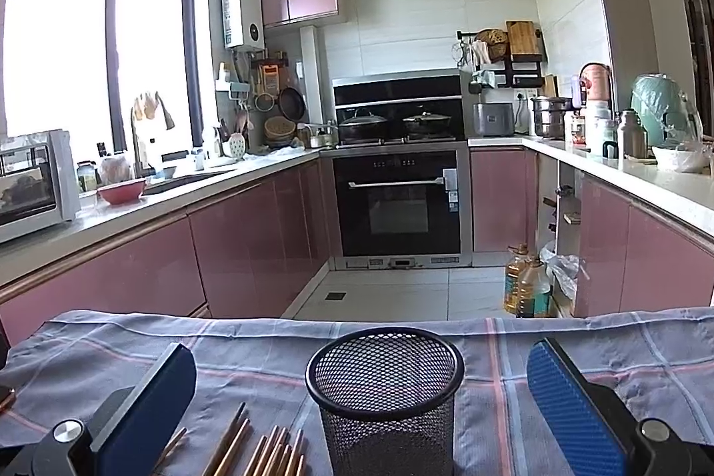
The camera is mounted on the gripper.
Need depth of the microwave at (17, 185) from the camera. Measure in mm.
732
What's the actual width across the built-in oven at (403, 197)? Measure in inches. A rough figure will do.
33
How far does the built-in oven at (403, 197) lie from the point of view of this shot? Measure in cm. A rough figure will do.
248
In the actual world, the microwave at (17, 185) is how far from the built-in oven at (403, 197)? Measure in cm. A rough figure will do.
207
